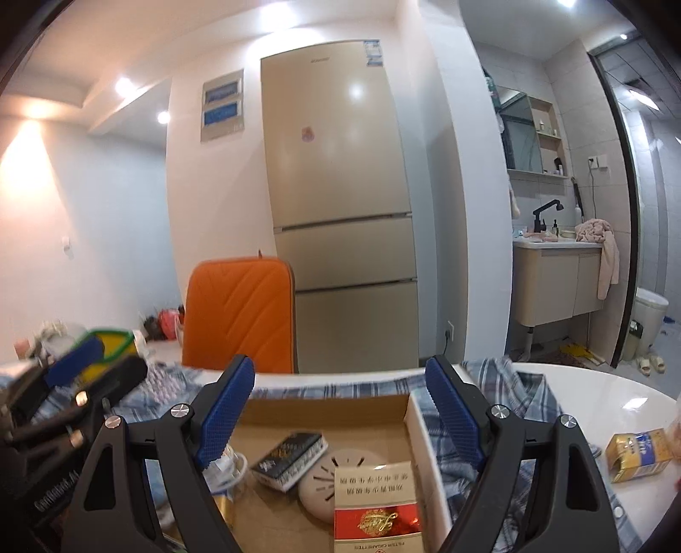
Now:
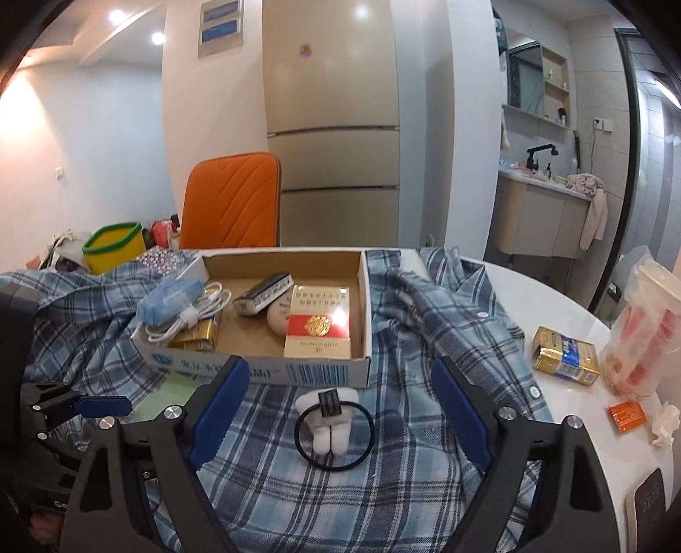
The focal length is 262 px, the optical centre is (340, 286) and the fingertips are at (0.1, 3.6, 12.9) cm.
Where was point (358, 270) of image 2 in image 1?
[406, 415]
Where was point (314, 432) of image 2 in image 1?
out of view
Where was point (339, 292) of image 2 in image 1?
[397, 473]
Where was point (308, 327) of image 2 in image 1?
[363, 526]
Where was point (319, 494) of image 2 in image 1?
out of view
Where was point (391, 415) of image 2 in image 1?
out of view
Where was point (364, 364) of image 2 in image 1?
out of view
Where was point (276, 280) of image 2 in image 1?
[306, 448]
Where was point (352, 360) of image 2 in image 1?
out of view
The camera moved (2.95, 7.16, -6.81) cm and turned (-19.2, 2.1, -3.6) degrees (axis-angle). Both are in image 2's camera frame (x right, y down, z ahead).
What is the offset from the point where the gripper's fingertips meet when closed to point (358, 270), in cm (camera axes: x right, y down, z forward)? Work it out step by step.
In image 1: (406, 415)
Lens distortion: too large to triangulate
Depth by eye: about 35.2 cm
Right of the camera = (x - centre x) * depth / focal length = (358 - 340) * 35.2 / 262 = 2.4 cm
Down from the camera = (y - centre y) * depth / focal length = (270 - 286) * 35.2 / 262 = -2.1 cm
From the fingertips = (right, down, depth) - fingertips = (2.4, -2.1, 35.2) - (0.1, 3.6, 12.9) = (2.3, -5.7, 22.3) cm
Is that point where the fingertips would close? no
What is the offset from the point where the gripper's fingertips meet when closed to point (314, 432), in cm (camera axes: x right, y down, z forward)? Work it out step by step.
In image 1: out of view, so can't triangulate
Depth by eye: about 16.4 cm
Right of the camera: about -1.8 cm
Down from the camera: about 10.3 cm
From the fingertips = (right, down, depth) - fingertips = (-1.8, 10.3, 16.4) - (0.1, 3.6, 12.9) = (-1.9, 6.7, 3.5) cm
Is that point where the fingertips would close? no
